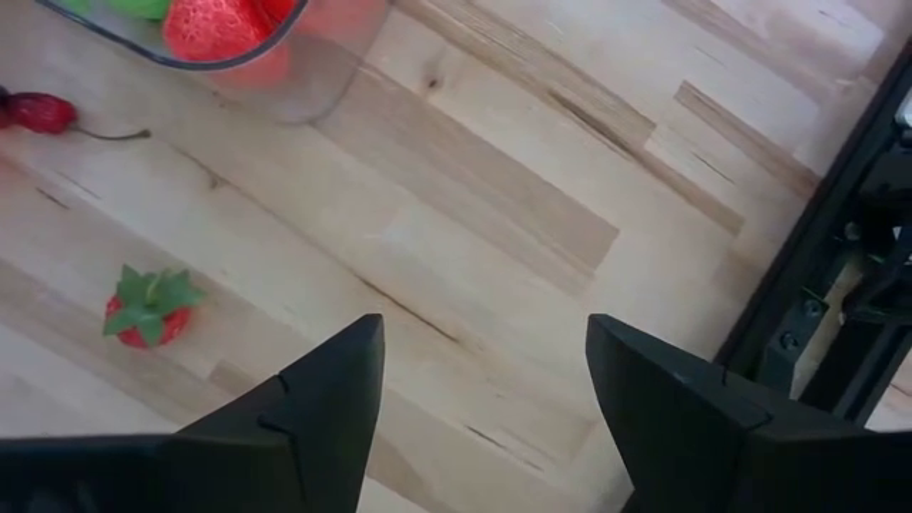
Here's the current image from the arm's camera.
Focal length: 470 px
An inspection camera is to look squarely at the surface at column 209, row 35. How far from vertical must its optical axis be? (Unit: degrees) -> about 16°
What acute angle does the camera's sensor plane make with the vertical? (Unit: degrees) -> about 85°
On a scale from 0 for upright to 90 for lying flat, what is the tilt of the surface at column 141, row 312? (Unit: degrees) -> about 73°
